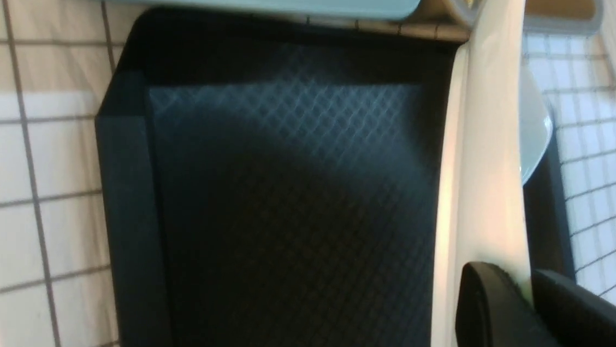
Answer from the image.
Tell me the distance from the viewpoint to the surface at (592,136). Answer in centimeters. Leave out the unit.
60.3
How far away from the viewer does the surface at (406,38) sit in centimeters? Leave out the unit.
40.9
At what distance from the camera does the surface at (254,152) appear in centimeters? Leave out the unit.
32.3
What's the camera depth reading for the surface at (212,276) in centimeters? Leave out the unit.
29.8
